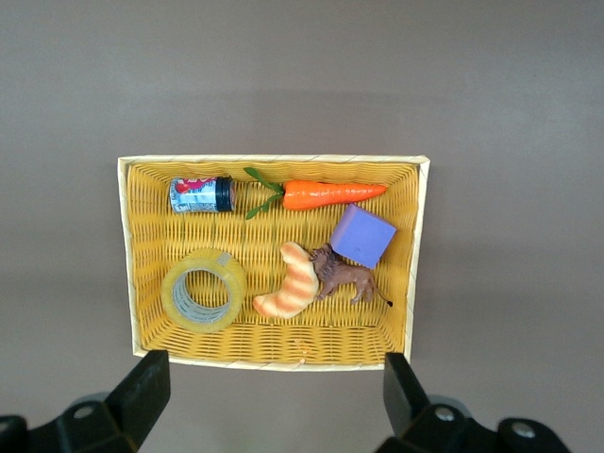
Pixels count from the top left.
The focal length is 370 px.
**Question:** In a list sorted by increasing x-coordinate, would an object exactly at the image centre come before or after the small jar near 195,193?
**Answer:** After

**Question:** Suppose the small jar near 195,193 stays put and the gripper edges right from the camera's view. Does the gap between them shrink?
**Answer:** No

